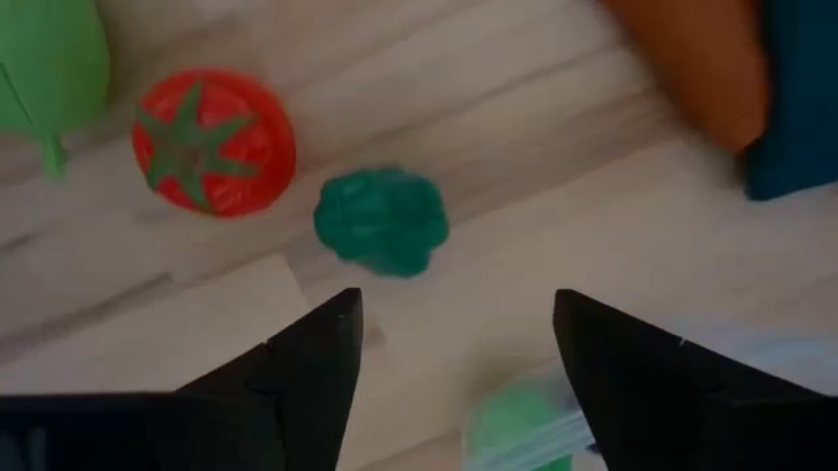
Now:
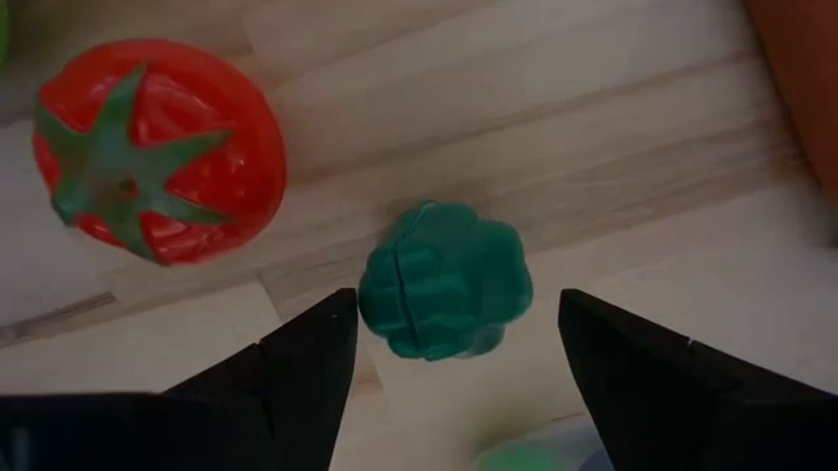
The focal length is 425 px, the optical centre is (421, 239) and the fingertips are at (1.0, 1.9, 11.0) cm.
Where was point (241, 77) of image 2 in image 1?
[263, 87]
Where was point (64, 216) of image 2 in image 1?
[152, 186]
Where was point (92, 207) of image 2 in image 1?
[171, 174]
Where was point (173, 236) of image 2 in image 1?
[222, 191]
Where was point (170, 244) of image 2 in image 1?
[220, 199]
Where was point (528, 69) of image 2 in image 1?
[456, 71]
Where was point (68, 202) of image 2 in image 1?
[157, 172]
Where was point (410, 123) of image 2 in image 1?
[378, 118]
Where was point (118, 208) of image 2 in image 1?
[188, 173]
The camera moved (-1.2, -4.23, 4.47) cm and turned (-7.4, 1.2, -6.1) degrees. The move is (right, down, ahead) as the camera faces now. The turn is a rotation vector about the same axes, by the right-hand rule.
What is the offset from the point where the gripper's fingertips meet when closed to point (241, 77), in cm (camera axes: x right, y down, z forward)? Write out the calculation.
Same point in image 1: (263, 87)
Lens distortion: small
Corrected for the turn = (263, 87) rotated by (7.4, -1.2, 6.1) degrees = (264, 2)
Disparity in y = 2 - 77 = -75 px
Pixels from centre = 2 - 239 = -237 px
Depth = (focal length * move down - pixels from centre * move ahead) / disparity = (425 * (-4.23) - (-237) * 4.47) / (-75) = (-1797.75 - (-1059.39)) / (-75) = -738.36 / (-75) = 9.8 cm
Right of the camera = (x - centre x) * depth / focal length = (241 - 421) * 9.8 / 425 = -4.2 cm
Down from the camera = (y - centre y) * depth / focal length = (77 - 239) * 9.8 / 425 = -3.7 cm
Offset = (right, down, depth) - fingertips = (-4.2, -3.7, 9.8) - (1.0, 1.9, 11.0) = (-5.2, -5.6, -1.2) cm
Is that point where the fingertips would close? no
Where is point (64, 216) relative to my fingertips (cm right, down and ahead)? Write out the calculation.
Same point in image 1: (152, 186)
Lens distortion: small
Corrected for the turn = (152, 186) rotated by (7.4, -1.2, 6.1) degrees = (142, 98)
Disparity in y = 98 - 216 = -118 px
Pixels from centre = 98 - 239 = -141 px
Depth = (focal length * move down - pixels from centre * move ahead) / disparity = (425 * (-4.23) - (-141) * 4.47) / (-118) = (-1797.75 - (-630.27)) / (-118) = -1167.48 / (-118) = 9.9 cm
Right of the camera = (x - centre x) * depth / focal length = (64 - 421) * 9.9 / 425 = -8.3 cm
Down from the camera = (y - centre y) * depth / focal length = (216 - 239) * 9.9 / 425 = -0.5 cm
Offset = (right, down, depth) - fingertips = (-8.3, -0.5, 9.9) - (1.0, 1.9, 11.0) = (-9.3, -2.4, -1.1) cm
Is that point where the fingertips would close? no
